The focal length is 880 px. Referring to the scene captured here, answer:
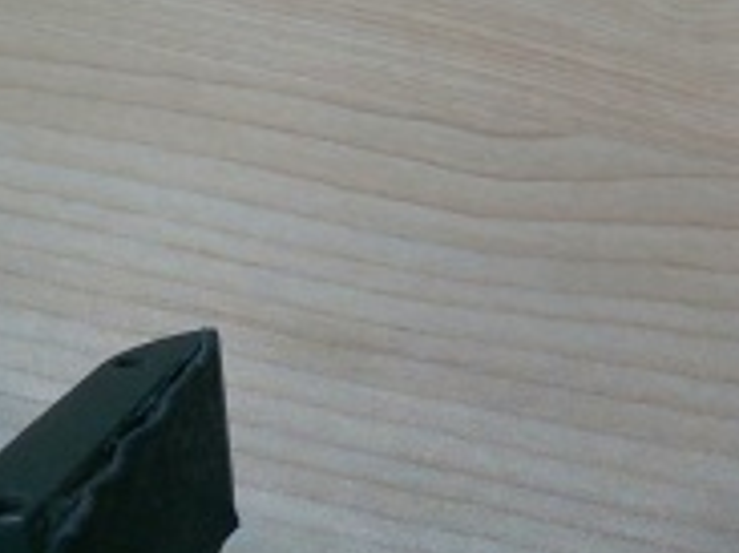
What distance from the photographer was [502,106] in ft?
0.53

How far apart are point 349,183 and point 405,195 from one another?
0.034 feet

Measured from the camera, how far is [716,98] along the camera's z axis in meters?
0.16

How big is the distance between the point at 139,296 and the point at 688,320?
0.09m

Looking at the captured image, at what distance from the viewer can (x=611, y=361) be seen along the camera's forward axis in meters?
0.13

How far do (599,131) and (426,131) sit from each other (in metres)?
0.03

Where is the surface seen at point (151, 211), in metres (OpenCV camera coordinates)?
(-0.036, -0.011, 0.155)

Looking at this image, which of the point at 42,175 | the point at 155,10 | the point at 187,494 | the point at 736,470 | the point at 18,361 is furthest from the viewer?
the point at 155,10

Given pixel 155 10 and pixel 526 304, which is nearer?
pixel 526 304

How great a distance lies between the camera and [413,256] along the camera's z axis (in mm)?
144

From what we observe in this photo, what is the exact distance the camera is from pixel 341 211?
15.1 cm

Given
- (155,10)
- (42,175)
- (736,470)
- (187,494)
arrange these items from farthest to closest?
1. (155,10)
2. (42,175)
3. (736,470)
4. (187,494)

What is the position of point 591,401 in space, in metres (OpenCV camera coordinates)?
(0.033, 0.018, 0.125)

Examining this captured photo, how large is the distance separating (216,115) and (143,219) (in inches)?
1.01

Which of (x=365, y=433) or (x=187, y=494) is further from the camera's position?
(x=365, y=433)

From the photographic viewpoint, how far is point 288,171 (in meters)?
0.16

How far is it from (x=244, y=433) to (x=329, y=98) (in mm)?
68

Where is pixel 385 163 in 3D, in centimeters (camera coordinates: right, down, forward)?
(0.3, -2.0, 15.6)

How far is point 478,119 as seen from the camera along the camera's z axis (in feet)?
0.52

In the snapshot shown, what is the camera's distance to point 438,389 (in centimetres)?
13.0

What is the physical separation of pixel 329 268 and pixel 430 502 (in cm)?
4.3

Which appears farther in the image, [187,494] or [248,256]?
[248,256]

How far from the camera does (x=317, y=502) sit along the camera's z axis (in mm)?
122
